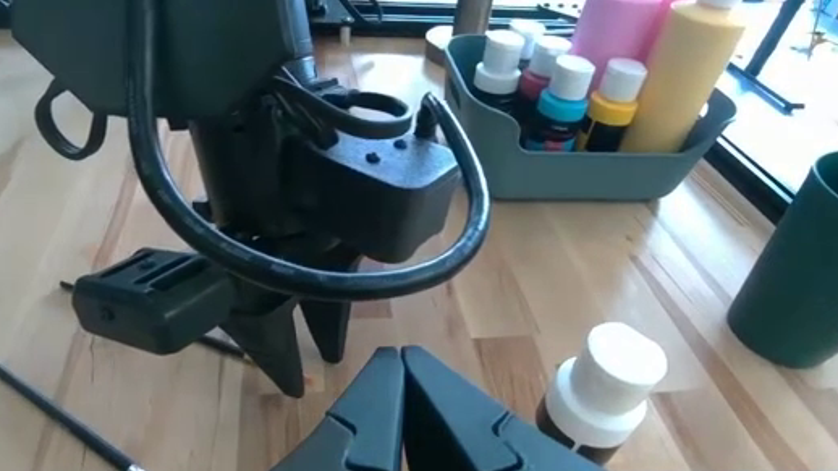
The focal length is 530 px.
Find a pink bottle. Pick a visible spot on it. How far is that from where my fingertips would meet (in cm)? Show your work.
Where the fingertips would meet: at (409, 364), depth ≈ 10.9 cm
Pink bottle: at (618, 21), depth ≈ 36.1 cm
Forward = object depth - fingertip depth = 36.1 - 10.9 = 25.2 cm
Right of the fingertips ≈ 17.0 cm
Down from the fingertips ≈ -19.4 cm
Total distance = sqrt(forward^2 + right^2 + down^2) = sqrt(25.2^2 + 17.0^2 + (-19.4)^2) = 36.1 cm
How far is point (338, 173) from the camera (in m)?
0.20
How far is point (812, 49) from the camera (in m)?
3.14
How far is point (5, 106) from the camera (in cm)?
46.9
